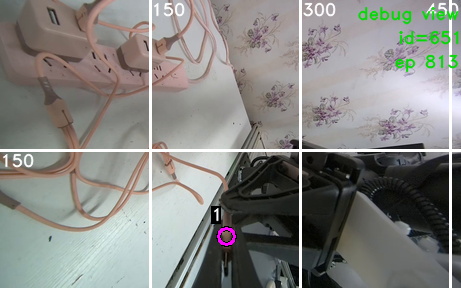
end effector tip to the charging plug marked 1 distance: 13mm.
